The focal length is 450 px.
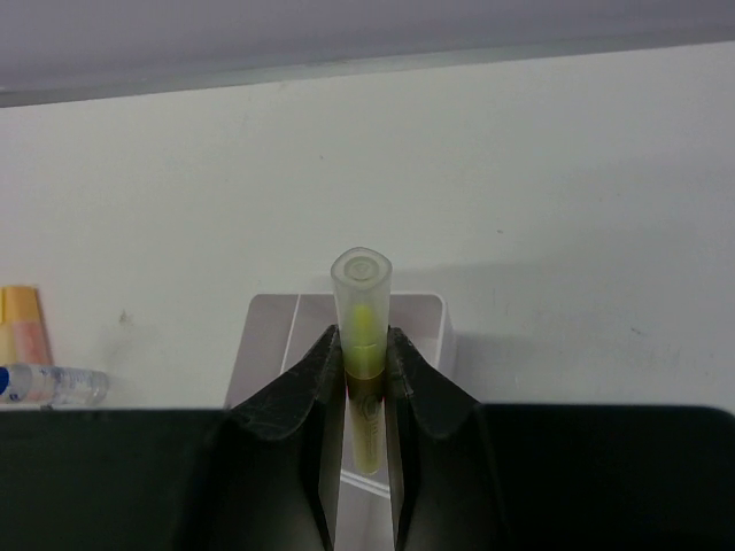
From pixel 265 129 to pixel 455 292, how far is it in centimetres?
25.3

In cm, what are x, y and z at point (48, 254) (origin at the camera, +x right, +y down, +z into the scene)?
(-33.7, -2.1, 48.0)

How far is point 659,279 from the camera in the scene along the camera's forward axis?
0.326m

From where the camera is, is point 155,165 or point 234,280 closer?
point 234,280

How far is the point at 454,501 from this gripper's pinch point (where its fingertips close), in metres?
0.104

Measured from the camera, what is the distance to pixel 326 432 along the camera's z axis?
8.5 cm

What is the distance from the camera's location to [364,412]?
0.130 m

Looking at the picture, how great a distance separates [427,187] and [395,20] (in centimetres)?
16.9

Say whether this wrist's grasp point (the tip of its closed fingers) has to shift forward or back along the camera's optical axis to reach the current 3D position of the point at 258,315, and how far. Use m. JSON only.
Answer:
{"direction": "forward", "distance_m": 0.182}

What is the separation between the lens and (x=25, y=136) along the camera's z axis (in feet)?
1.782

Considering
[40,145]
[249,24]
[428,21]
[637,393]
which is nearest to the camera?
[637,393]

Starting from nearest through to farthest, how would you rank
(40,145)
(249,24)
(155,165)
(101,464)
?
1. (101,464)
2. (249,24)
3. (155,165)
4. (40,145)

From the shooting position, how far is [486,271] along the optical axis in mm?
359

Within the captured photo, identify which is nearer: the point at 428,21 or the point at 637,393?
the point at 637,393

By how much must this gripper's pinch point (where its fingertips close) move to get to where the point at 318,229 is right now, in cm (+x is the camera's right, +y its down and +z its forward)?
(-4.0, -6.1, 25.9)

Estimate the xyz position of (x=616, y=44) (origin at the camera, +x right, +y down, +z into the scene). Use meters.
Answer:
(0.226, -0.206, 0.401)

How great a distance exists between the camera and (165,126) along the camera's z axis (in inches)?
19.32

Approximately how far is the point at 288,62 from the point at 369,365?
45.5cm

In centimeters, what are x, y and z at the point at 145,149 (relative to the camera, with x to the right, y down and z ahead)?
(-23.7, -13.5, 48.8)

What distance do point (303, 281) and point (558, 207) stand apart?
22.0 centimetres

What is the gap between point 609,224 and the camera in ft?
1.136

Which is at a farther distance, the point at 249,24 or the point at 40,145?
the point at 40,145

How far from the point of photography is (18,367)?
1.114 ft

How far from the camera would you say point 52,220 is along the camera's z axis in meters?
0.492

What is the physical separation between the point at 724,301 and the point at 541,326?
12.3cm

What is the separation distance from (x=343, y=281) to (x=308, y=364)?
2.1 centimetres

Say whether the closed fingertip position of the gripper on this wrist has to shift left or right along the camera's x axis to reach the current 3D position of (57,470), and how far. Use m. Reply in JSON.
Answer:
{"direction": "left", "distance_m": 0.021}
